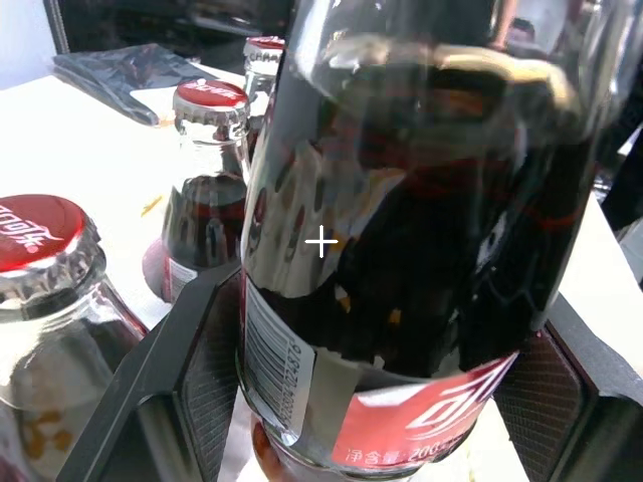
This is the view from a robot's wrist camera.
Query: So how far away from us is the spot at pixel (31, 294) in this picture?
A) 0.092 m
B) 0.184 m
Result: A)
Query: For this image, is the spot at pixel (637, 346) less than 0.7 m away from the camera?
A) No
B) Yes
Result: B)
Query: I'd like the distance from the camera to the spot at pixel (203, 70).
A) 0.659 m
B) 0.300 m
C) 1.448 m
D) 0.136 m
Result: A)
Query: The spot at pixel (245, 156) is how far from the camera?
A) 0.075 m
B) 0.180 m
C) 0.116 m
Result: B)
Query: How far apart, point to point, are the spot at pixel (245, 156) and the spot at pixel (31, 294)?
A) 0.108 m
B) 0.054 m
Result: A)
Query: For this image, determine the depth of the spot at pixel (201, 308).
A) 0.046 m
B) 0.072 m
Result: B)
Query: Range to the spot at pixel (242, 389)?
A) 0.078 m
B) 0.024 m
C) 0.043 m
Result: A)
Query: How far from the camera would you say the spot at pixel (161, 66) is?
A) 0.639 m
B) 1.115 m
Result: A)
